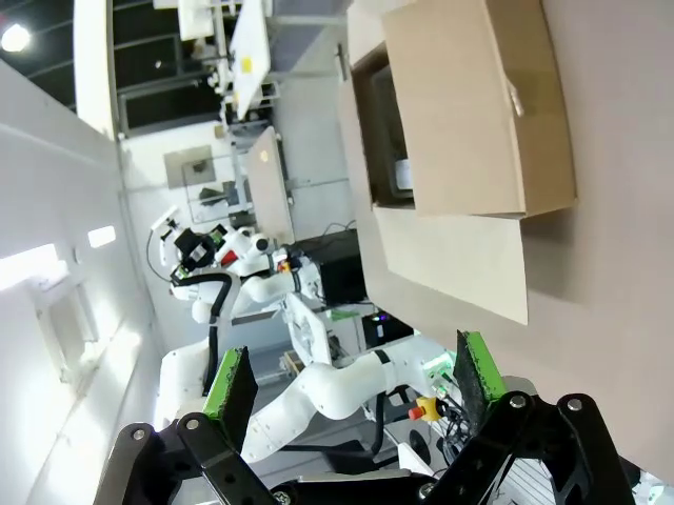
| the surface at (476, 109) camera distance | 36.3 cm. |
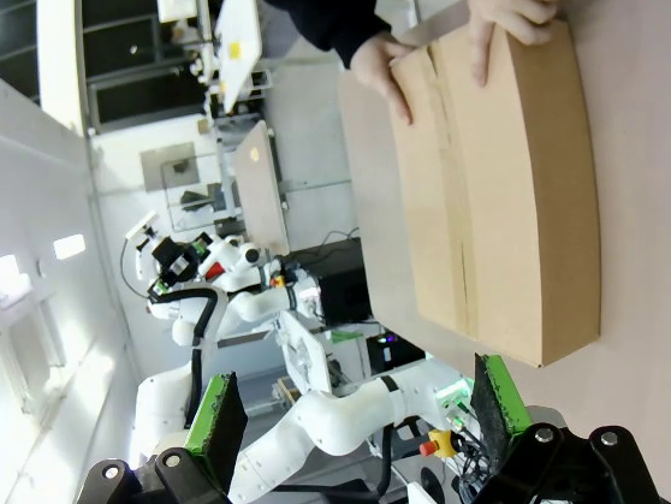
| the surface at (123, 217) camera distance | 563.6 cm. |
